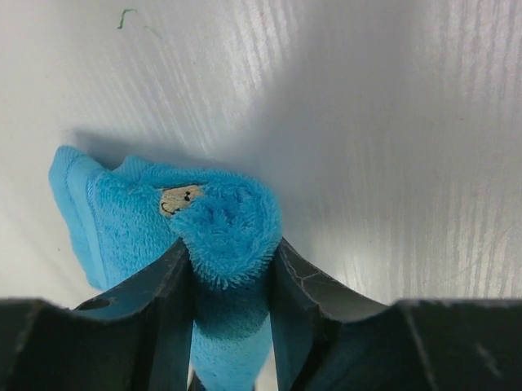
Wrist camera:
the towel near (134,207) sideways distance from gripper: 3.9 cm left
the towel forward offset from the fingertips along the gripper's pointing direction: 0.6 cm
